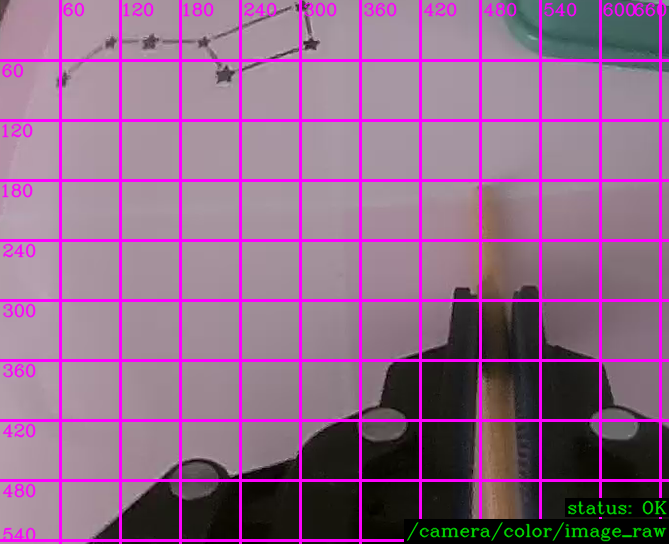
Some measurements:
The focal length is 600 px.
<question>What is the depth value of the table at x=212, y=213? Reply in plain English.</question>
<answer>The table at x=212, y=213 sits about 146 millimeters away.</answer>
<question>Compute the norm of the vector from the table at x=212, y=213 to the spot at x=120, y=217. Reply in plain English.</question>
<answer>~27 millimeters</answer>
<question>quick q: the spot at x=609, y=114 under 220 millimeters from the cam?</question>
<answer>Yes</answer>
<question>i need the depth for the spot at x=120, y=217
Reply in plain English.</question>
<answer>Roughly 150 millimeters from the viewpoint.</answer>
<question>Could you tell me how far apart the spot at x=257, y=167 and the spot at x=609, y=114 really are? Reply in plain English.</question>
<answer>Close to 92 millimeters.</answer>
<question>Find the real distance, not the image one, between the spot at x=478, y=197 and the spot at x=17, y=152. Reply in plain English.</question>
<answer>About 136 millimeters, straight-line.</answer>
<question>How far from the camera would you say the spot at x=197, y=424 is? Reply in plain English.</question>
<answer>It's roughly 130 millimeters from the lens.</answer>
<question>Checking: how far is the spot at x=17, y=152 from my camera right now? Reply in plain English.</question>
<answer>I'd estimate 163 millimeters.</answer>
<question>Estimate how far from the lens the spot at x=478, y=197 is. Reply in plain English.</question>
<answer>Close to 136 millimeters.</answer>
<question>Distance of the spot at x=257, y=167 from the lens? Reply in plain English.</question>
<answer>Its depth is about 148 millimeters.</answer>
